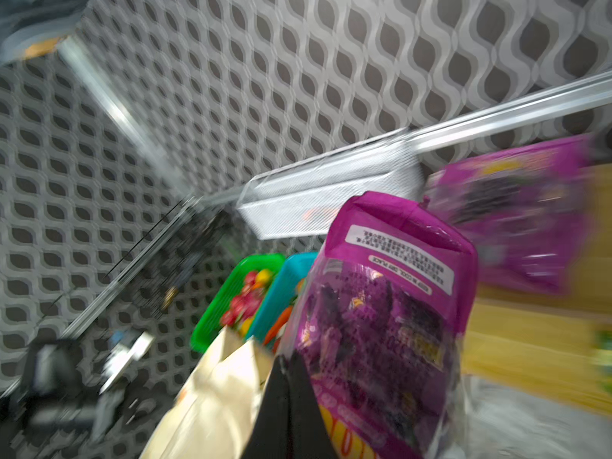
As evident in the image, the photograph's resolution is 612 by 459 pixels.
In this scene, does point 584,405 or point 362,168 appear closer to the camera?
point 584,405

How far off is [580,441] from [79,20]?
130.1 centimetres

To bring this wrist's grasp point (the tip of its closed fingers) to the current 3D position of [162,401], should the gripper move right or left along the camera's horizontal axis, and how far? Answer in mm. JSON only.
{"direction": "left", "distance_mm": 239}

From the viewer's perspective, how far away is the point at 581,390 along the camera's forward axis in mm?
333

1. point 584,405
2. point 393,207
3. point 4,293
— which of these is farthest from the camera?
point 4,293

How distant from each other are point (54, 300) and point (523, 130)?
1046 millimetres

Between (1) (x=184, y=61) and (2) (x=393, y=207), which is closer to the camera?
(2) (x=393, y=207)

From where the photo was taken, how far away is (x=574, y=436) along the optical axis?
42.3 centimetres

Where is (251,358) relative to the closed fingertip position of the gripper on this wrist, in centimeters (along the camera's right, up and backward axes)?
(-8.4, -15.4, -33.3)

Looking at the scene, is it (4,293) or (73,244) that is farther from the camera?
(73,244)

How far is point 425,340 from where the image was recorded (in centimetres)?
10.3

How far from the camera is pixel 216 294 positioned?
39.40 inches

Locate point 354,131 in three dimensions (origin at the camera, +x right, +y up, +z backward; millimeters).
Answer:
(98, 192, -534)

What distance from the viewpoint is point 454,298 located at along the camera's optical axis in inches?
4.53

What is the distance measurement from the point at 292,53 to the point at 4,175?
2.342 ft

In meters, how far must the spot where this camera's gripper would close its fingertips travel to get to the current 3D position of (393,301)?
0.049

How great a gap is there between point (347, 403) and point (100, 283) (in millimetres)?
855

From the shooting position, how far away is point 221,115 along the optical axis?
2.123 feet

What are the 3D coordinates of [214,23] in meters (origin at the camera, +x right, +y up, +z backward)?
(-0.189, 0.397, -0.506)

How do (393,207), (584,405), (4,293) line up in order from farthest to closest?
1. (4,293)
2. (584,405)
3. (393,207)

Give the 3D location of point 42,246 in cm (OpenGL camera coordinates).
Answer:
(-66.3, -4.0, -59.7)

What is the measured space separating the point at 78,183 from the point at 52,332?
14.41 inches

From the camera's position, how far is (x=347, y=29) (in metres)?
0.424

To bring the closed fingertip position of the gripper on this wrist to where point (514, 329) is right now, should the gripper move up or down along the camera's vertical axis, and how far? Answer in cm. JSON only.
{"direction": "down", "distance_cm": 8.9}

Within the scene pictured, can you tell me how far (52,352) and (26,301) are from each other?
1.161 ft

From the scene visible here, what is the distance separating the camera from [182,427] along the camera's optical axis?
1.417 feet

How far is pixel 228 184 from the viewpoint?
0.816 metres
